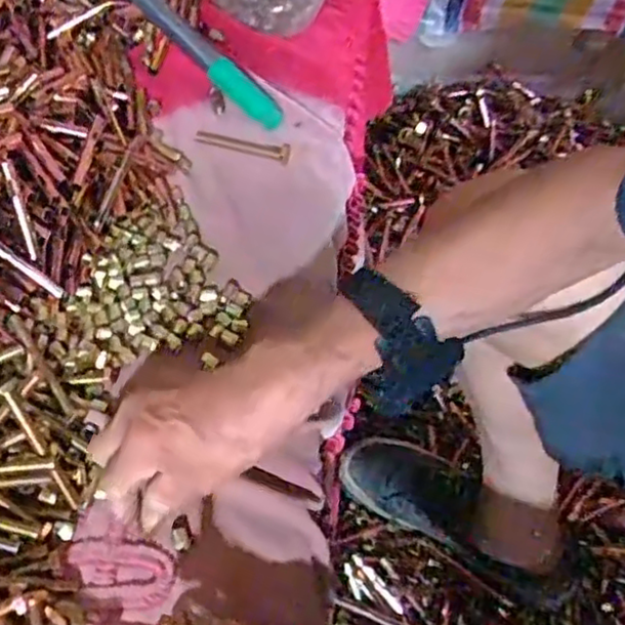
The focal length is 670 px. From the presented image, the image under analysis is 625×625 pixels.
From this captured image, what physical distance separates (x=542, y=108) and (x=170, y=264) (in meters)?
0.861

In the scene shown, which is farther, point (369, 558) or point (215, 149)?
point (369, 558)

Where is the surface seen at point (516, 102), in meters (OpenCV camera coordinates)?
(0.334, -0.358, 1.205)

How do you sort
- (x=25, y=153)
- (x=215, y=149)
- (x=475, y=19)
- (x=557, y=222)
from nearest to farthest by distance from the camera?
(x=557, y=222), (x=25, y=153), (x=215, y=149), (x=475, y=19)

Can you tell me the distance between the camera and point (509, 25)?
1.119m

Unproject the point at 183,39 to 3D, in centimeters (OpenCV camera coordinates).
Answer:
(-12.9, -27.2, 63.9)

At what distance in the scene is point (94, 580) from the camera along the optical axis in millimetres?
432

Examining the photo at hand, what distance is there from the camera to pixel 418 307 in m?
0.412

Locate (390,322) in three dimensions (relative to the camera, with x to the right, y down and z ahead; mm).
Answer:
(43, 5, 415)

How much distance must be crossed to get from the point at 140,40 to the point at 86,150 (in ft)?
0.679

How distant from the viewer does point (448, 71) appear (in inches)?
49.51

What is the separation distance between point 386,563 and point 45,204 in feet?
1.760

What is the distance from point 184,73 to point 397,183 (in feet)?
1.546

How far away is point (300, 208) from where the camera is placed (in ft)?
2.091

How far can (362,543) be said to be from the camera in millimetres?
815

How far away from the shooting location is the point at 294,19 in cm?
70.7

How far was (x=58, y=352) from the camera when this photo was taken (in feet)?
1.631

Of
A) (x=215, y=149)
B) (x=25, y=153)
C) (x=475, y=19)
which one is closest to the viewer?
(x=25, y=153)

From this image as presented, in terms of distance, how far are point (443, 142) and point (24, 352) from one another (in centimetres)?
84.4

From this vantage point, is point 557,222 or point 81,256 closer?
point 557,222

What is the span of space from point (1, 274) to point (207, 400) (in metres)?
0.227

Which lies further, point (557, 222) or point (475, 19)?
point (475, 19)

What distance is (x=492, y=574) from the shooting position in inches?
31.53
